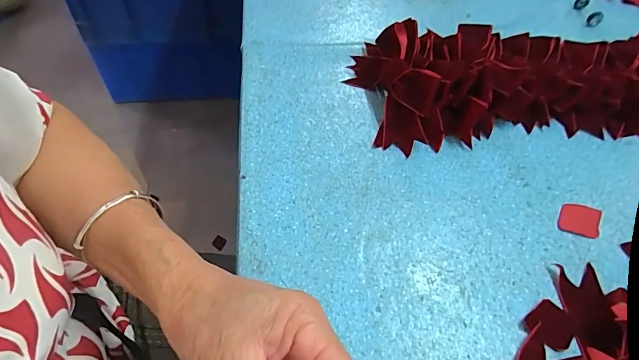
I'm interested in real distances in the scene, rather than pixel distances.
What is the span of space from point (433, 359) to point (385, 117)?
24.4 centimetres

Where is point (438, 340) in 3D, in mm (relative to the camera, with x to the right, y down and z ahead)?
(88, 119, 295)

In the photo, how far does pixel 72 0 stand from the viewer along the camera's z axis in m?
1.093

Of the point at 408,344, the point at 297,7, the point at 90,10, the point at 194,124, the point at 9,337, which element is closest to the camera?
the point at 9,337

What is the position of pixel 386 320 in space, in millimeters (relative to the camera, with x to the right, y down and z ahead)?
(51, 106, 301)

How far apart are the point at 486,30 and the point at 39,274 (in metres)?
0.479

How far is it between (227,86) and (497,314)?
1180 mm

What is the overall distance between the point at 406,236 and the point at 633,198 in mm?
238

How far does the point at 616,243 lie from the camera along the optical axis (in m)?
0.357

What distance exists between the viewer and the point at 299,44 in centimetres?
49.5

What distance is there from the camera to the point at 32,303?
0.204 meters

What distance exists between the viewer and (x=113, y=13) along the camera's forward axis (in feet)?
3.732

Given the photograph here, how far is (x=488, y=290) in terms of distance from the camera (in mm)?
322

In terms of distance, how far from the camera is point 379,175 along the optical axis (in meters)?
0.385

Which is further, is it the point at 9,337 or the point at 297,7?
the point at 297,7

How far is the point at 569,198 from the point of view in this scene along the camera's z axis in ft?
1.264

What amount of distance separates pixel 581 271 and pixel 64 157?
0.414 meters

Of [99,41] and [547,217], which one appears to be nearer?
[547,217]

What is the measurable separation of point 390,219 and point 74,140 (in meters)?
0.257

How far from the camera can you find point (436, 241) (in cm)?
34.5

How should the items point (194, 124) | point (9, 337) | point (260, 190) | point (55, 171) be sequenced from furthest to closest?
1. point (194, 124)
2. point (260, 190)
3. point (55, 171)
4. point (9, 337)

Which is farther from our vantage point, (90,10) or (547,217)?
(90,10)

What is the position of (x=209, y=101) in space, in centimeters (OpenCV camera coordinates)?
(-38.2, -27.2, 137.4)
